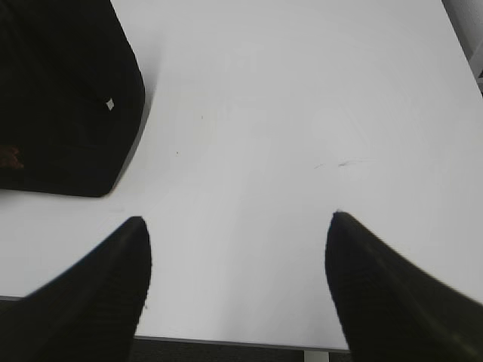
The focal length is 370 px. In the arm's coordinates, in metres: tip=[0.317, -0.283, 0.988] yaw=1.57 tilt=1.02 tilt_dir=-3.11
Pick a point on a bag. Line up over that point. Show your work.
Bag: pixel (69, 90)
Spot straight below the gripper: (247, 348)
Gap right in the picture ≈ -0.147 m
Gap up in the picture ≈ 0.188 m
Picture right, in the arm's axes = (cos(yaw), sin(yaw)) = (cos(1.57), sin(1.57)) = (0.001, 1.000)
Picture up, in the arm's axes = (-sin(yaw), cos(yaw)) = (-1.000, 0.001)
Move = gap right * picture right + gap up * picture up = -0.147 * (0.001, 1.000) + 0.188 * (-1.000, 0.001) = (-0.188, -0.147) m
Goal = tip + move = (0.317, -0.283) + (-0.188, -0.147) = (0.129, -0.430) m
Length of the move = sqrt((-0.188)^2 + (-0.147)^2) = 0.239 m
Already lined up (within 0.02 m)? 0.239 >= 0.02, so no
